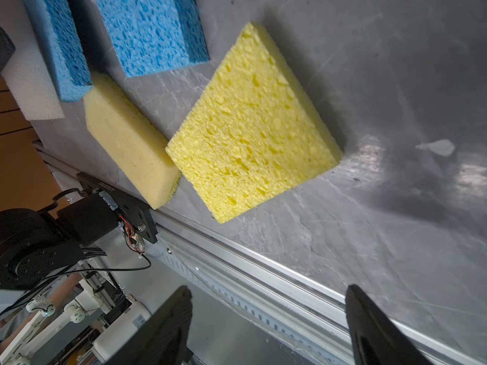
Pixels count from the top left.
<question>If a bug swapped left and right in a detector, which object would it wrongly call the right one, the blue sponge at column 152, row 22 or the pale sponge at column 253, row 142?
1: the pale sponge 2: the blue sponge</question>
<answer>2</answer>
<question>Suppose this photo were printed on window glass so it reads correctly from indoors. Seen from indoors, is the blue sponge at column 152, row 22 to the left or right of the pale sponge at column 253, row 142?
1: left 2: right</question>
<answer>1</answer>
